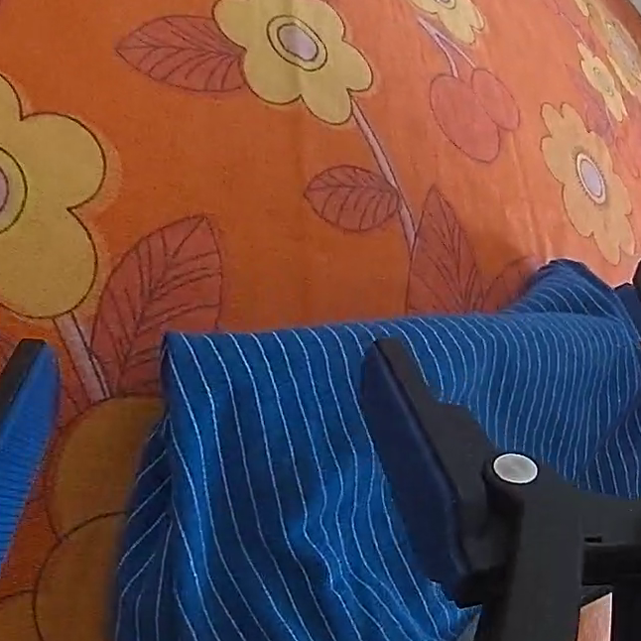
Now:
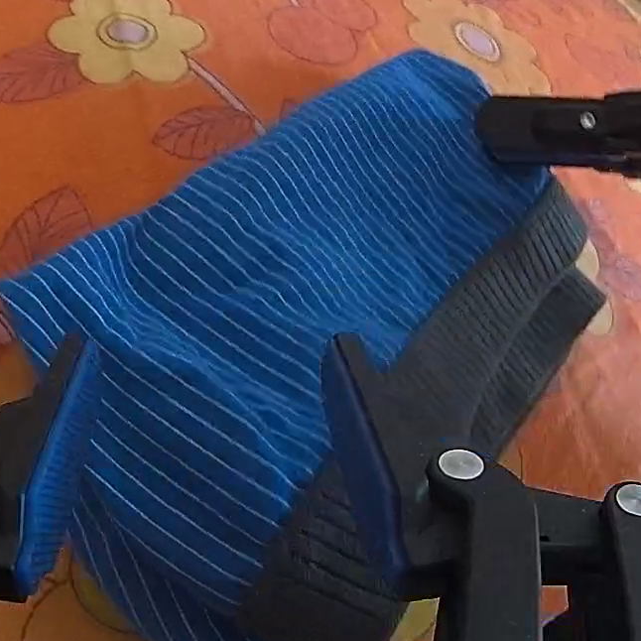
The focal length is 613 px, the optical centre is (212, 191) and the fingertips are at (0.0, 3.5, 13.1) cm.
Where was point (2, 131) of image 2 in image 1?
[143, 115]
